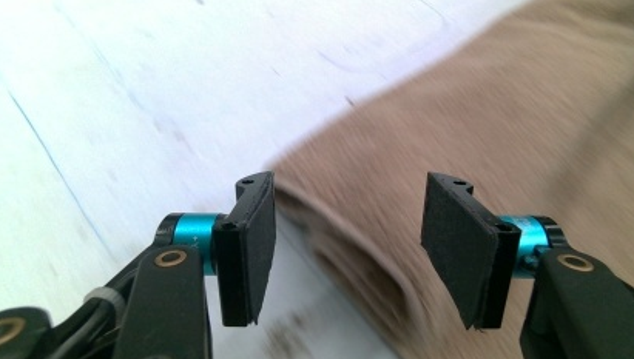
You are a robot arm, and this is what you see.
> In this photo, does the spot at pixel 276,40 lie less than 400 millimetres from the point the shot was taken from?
yes
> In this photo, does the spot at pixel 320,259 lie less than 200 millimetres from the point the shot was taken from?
yes
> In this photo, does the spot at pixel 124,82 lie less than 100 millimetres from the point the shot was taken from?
no
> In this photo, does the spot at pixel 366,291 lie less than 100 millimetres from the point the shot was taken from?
no
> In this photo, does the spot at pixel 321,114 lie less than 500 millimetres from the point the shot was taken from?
yes
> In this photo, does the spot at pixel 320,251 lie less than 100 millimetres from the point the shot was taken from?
no
